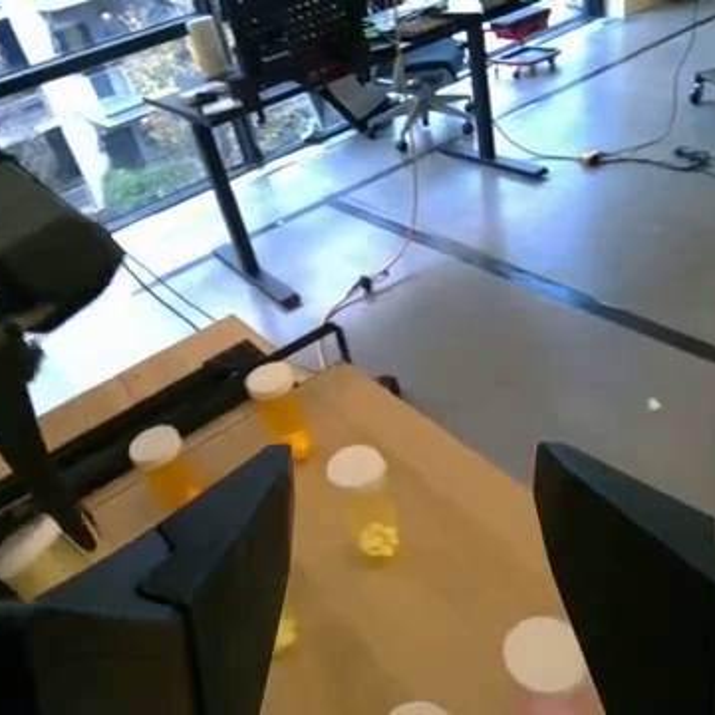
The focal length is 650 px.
Find the yellow bottle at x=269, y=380 in the camera frame (x forward, y left, z up) and report its coordinates in mm. (366, 54, -13)
